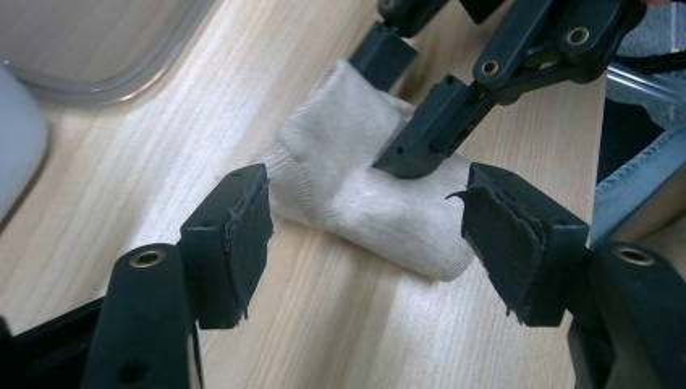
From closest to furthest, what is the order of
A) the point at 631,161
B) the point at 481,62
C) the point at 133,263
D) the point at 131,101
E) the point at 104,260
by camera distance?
the point at 133,263 < the point at 481,62 < the point at 104,260 < the point at 131,101 < the point at 631,161

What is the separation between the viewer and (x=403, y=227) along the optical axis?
12.8 centimetres

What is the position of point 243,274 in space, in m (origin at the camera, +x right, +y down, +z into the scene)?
(-0.022, 0.019, 0.080)

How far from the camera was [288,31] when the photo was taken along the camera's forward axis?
0.582 feet

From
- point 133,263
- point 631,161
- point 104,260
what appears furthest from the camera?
point 631,161

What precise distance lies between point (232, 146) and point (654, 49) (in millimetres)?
1396

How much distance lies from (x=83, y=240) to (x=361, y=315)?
0.362ft

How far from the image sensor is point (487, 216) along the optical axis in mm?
77

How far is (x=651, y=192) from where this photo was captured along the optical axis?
23.1cm

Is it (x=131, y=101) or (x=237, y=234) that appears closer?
(x=237, y=234)

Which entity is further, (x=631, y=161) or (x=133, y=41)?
(x=631, y=161)

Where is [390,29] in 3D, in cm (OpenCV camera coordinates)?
(2.0, -6.6, 14.2)

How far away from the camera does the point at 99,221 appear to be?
136 millimetres

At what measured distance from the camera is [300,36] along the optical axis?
177 millimetres

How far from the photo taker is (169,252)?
0.072 metres

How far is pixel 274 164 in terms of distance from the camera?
0.123 metres

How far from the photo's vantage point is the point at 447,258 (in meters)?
0.127

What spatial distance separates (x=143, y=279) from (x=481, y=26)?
201 mm

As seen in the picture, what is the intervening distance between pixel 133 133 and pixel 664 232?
0.299m

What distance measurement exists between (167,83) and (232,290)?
0.408ft

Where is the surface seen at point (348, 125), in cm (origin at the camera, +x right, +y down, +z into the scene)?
(0.3, -2.6, 13.2)

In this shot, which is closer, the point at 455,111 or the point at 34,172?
the point at 455,111

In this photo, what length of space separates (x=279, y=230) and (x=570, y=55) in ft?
0.375
